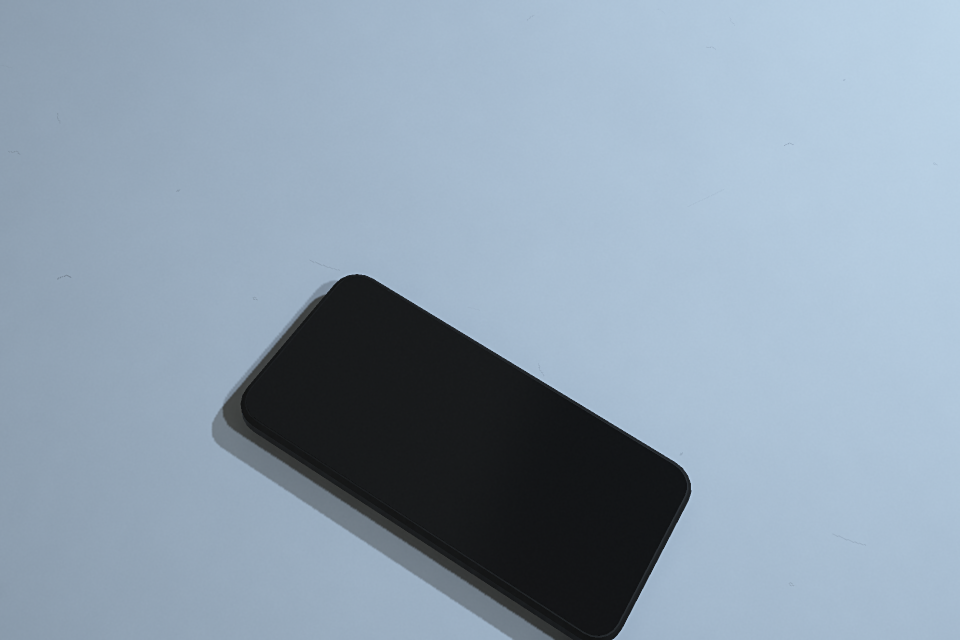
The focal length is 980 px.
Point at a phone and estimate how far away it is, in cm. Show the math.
Pixel: (471, 456)
Opposite edges: (289, 337), (652, 568)
Size in pixels = sqrt((652 - 289)^2 + (568 - 337)^2) = 430 px
Physical size: about 14.0 cm
Depth = focal length * physical size / size in pixels = 980 * 14.0 / 430 = 31.9 cm
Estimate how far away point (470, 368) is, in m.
0.334
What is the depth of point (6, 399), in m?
0.316
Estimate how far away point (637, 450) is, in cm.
32.8
